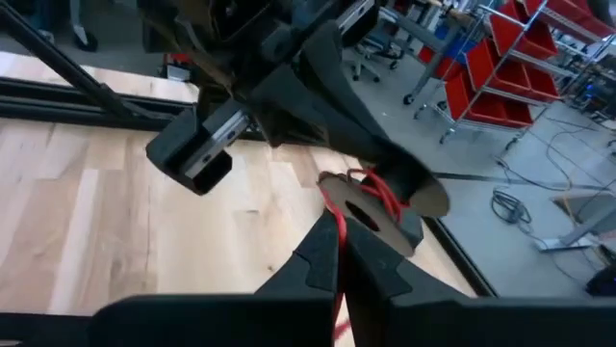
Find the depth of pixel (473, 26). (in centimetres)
Approx. 277.8 centimetres
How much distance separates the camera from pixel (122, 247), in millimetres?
Approx. 342 millimetres
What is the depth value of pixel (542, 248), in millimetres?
Approx. 2142 millimetres
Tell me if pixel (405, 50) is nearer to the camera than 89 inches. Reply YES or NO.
NO
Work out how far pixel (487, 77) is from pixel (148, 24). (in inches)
Approx. 117.3 inches
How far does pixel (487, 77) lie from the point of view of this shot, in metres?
Approx. 2.615 metres
